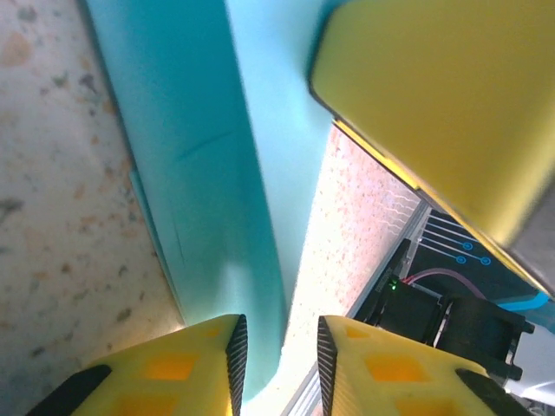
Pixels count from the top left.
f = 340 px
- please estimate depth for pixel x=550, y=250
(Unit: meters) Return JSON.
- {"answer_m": 0.048}
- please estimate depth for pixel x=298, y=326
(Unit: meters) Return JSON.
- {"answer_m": 0.194}
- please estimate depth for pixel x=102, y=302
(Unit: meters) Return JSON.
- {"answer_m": 0.069}
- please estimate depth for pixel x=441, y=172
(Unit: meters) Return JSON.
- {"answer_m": 0.047}
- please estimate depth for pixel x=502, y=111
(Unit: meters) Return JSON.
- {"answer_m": 0.043}
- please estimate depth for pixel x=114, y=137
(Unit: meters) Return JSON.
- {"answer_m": 0.058}
